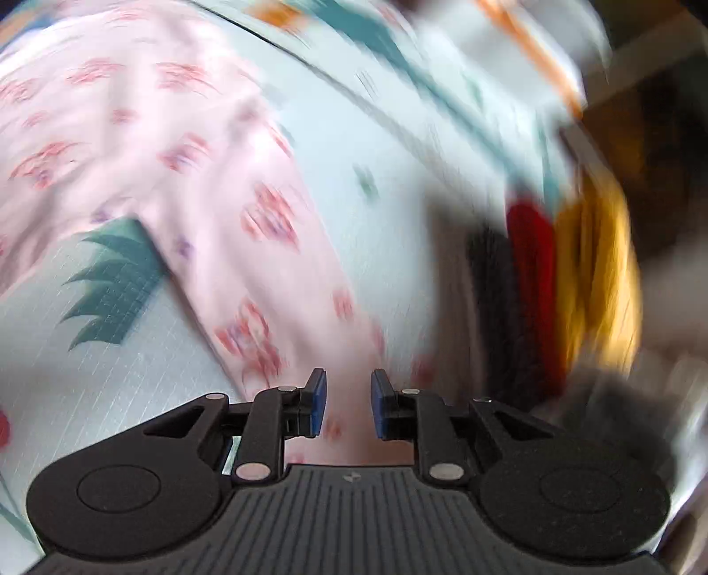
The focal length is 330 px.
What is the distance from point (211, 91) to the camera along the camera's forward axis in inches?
8.09

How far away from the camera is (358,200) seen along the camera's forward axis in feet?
0.81

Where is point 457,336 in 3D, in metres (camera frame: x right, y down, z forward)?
(0.087, 0.031, 0.257)

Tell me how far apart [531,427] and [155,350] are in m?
0.16

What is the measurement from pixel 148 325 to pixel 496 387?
0.24 meters

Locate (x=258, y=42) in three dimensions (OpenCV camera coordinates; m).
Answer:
(-0.094, -0.262, 0.252)

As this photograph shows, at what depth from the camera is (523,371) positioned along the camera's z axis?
223mm

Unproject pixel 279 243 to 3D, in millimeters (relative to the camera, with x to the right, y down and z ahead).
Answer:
(-44, -34, 200)

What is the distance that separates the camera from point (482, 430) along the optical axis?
73 millimetres

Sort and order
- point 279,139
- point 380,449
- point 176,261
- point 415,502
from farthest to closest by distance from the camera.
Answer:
point 279,139 → point 380,449 → point 176,261 → point 415,502

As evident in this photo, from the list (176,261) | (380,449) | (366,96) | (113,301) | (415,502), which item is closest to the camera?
(415,502)

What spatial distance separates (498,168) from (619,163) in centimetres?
106.1

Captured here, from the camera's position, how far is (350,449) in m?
0.18

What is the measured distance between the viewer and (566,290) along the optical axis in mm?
214

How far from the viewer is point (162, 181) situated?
169 mm

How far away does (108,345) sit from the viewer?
0.13m

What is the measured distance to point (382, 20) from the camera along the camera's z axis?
1.412 ft

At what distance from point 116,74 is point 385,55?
351mm

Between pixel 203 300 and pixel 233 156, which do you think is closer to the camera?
pixel 203 300

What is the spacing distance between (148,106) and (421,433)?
255mm

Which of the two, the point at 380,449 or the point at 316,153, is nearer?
the point at 380,449

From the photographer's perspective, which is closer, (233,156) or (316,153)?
(233,156)

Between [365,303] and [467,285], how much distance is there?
4.54 inches
